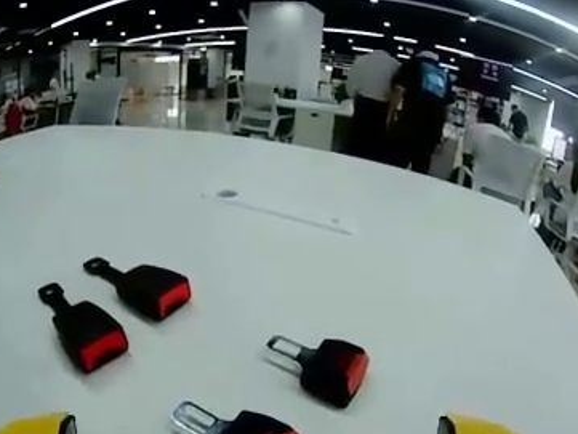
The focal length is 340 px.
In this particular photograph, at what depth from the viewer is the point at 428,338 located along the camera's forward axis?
0.345 m

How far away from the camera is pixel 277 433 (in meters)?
0.191

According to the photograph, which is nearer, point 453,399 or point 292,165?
point 453,399

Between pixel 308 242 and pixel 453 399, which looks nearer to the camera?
pixel 453 399

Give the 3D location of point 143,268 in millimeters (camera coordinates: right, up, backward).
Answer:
(-165, -55, -356)

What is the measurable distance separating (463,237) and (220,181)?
54.6 cm

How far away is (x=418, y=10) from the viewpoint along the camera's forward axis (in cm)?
507.9

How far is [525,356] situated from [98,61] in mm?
7982

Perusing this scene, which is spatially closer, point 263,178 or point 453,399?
point 453,399

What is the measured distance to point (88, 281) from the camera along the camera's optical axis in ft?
1.184

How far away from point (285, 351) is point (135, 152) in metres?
0.919

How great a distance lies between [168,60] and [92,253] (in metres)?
7.018

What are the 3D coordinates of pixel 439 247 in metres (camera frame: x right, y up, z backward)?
(0.278, -0.046, -0.579)

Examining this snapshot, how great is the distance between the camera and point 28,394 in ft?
0.639

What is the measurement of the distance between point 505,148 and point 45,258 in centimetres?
288.2

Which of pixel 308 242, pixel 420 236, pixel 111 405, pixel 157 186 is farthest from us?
pixel 157 186

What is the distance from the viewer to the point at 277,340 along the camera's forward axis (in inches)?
11.71

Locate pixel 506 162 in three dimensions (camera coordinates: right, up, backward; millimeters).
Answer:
(1759, 507, -2299)

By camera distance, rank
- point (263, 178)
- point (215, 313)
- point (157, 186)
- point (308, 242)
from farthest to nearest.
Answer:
point (263, 178) > point (157, 186) > point (308, 242) > point (215, 313)

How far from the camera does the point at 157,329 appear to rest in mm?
306

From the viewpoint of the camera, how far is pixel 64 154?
991 millimetres

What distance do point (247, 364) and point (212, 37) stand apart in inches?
287.84

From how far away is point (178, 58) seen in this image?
627.6cm
